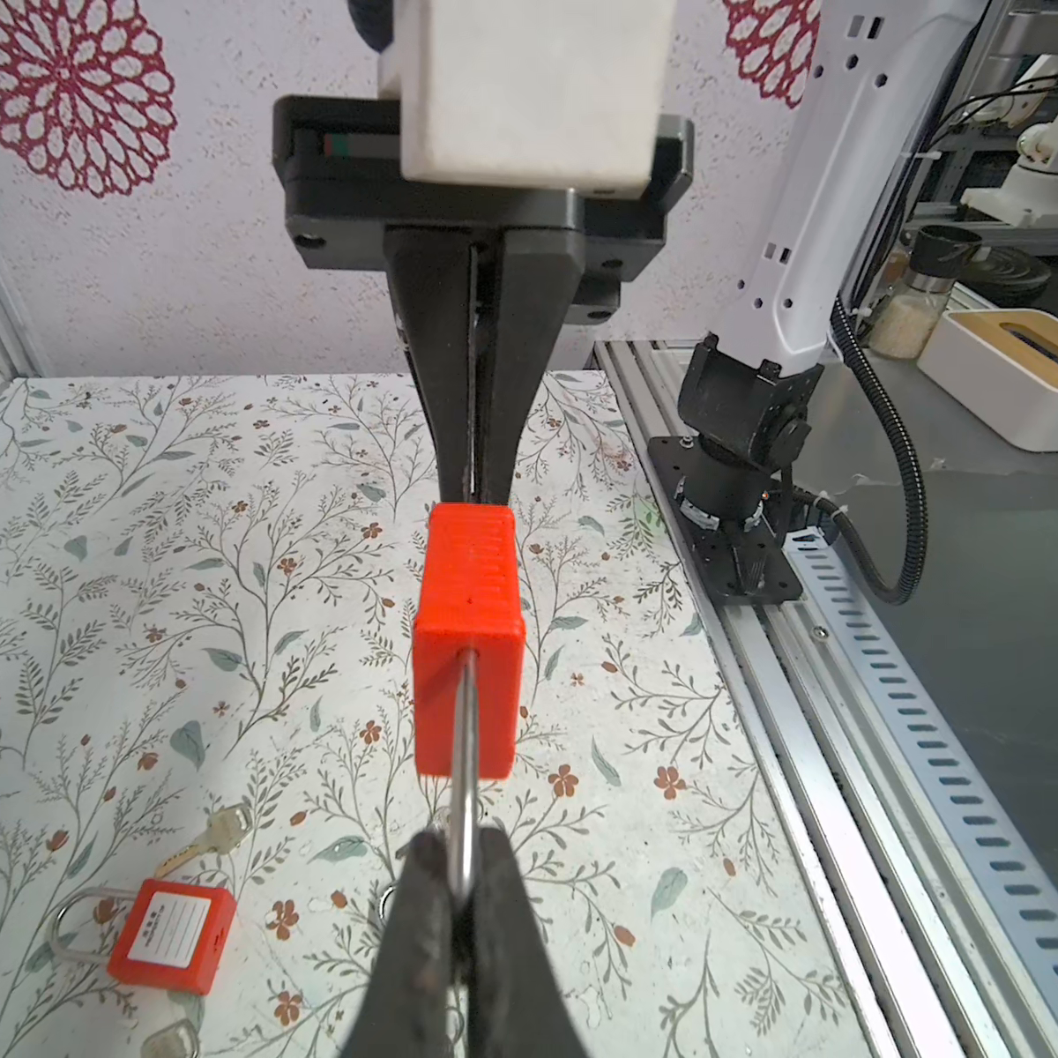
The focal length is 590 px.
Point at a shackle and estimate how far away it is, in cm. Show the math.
Pixel: (465, 761)
Endpoints: (458, 910), (469, 648)
Apparent size = √((469 - 458)² + (910 - 648)²) = 262 px
Real size ≈ 3.9 cm
Depth = focal length · real size / apparent size = 590 · 3.9 / 262 = 8.8 cm
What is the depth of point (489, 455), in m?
0.154
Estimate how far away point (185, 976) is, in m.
0.274
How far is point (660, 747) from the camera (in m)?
0.372
